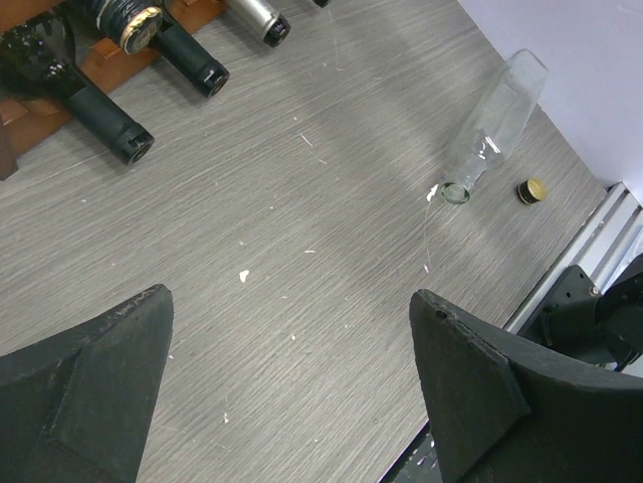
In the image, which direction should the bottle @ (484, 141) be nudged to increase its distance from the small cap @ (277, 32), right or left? right
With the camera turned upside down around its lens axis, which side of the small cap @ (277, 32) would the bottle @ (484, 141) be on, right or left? left
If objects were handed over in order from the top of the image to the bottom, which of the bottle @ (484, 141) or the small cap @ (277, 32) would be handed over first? the small cap
